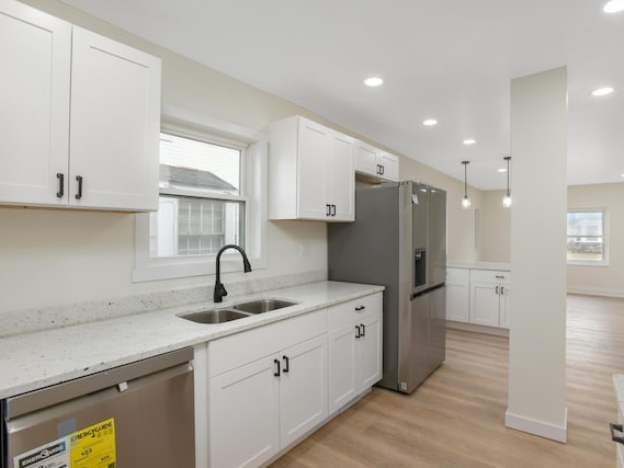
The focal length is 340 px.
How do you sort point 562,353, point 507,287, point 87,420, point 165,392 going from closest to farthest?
point 87,420 < point 165,392 < point 562,353 < point 507,287

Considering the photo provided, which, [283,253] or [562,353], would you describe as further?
[283,253]

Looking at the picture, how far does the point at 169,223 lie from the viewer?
2.34 m

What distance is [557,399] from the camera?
226 centimetres

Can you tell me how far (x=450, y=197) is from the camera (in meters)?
6.73

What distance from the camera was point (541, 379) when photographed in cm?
232

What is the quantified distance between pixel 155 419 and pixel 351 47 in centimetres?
225

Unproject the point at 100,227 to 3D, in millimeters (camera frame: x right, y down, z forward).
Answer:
(-1147, -36, 1897)

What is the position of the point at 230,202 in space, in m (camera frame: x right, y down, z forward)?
(-0.64, -0.25, 2.74)

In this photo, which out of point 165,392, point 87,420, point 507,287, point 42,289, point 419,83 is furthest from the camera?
point 507,287

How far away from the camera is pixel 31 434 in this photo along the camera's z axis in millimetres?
1097

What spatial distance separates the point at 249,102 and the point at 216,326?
5.90 feet

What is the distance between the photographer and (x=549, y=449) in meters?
2.15

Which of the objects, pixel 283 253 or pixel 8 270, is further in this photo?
pixel 283 253

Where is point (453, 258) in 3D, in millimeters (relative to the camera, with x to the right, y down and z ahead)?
(2797, 476, 6706)

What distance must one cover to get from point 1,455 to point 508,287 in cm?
492

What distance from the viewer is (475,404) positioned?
9.00 feet

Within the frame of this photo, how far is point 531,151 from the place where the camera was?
2339 millimetres

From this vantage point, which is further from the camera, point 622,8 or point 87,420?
point 622,8

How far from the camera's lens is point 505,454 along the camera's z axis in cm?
211

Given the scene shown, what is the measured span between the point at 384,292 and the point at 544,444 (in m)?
1.48

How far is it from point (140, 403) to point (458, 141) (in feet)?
14.2

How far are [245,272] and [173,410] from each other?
3.62ft
